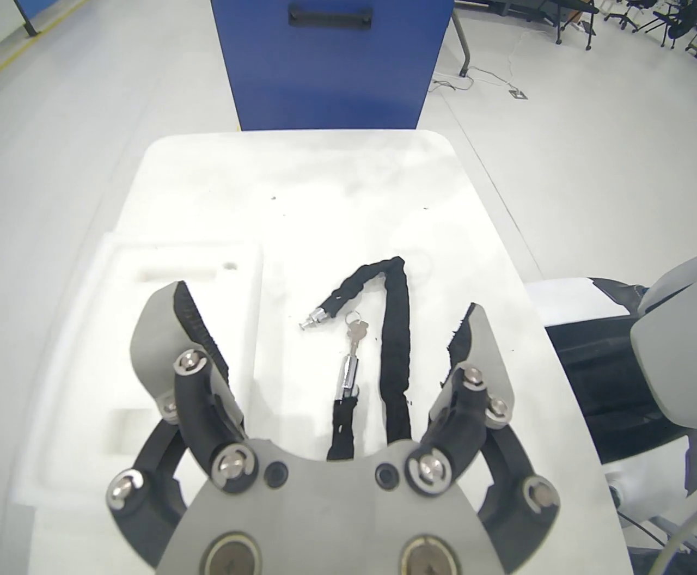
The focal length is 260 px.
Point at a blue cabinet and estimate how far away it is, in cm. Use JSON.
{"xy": [332, 59], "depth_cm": 46.5}
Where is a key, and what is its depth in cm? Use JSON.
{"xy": [355, 329], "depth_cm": 32.7}
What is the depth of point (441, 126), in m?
1.659
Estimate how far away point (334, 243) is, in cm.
39.3
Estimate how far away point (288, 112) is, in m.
0.551
